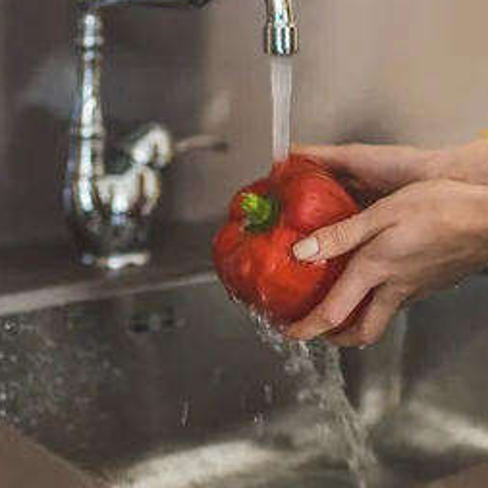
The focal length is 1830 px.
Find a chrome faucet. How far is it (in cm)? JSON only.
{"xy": [149, 149], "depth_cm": 124.1}
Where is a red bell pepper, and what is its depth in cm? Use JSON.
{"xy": [276, 238], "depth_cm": 100.7}
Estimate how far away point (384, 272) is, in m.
0.97
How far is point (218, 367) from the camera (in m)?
1.26
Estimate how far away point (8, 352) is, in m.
1.15
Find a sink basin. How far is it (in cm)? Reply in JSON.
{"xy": [290, 406], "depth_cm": 128.6}
